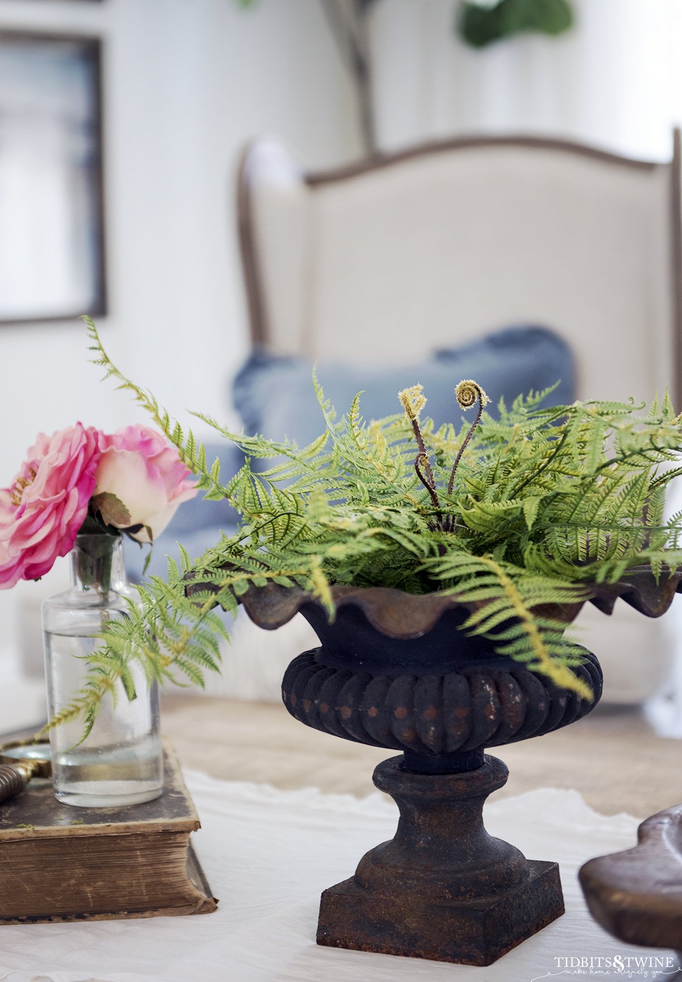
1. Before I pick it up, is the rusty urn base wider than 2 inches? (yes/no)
yes
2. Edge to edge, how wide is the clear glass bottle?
A grasp on the clear glass bottle requires a jaw opening of about 2.6 inches.
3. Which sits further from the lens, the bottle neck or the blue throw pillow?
Between the blue throw pillow and the bottle neck, the one lying at greater depth is the blue throw pillow.
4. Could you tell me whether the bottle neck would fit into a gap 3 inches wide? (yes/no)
yes
